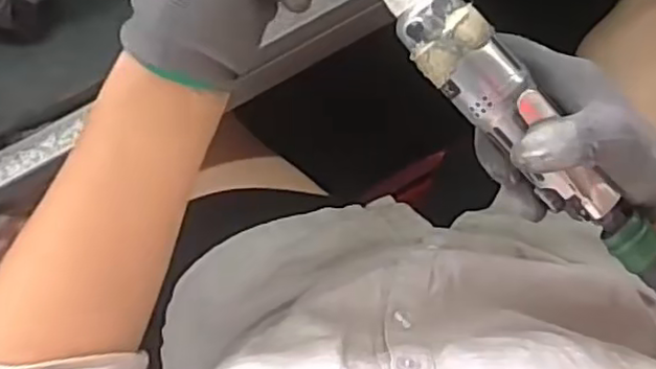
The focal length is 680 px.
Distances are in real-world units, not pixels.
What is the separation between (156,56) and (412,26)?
124 mm

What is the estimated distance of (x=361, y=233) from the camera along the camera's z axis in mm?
595

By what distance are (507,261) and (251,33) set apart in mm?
232

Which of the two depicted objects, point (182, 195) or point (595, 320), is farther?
point (595, 320)

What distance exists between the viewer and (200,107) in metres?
0.389

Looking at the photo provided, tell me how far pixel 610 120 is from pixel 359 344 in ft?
0.690

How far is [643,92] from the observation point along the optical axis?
0.629 m

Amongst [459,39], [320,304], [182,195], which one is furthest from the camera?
[320,304]

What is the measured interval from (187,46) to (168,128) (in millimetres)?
48

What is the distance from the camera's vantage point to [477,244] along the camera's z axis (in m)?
0.523

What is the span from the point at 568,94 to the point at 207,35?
0.184 metres

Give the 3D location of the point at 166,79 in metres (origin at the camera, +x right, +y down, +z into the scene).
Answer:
(-0.075, -0.053, 0.367)

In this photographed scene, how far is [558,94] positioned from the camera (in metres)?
0.338

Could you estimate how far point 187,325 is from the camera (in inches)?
23.91

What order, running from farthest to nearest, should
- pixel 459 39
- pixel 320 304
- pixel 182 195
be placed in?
pixel 320 304 → pixel 182 195 → pixel 459 39

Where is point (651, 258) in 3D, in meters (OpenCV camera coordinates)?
(0.172, 0.042, 0.340)

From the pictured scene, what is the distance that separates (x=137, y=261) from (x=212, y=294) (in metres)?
0.187

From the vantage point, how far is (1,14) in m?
0.472

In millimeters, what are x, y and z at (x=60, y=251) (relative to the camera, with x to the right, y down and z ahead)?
(-124, 30, 389)

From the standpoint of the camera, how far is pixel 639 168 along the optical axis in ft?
1.053

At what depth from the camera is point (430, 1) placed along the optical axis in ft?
1.086
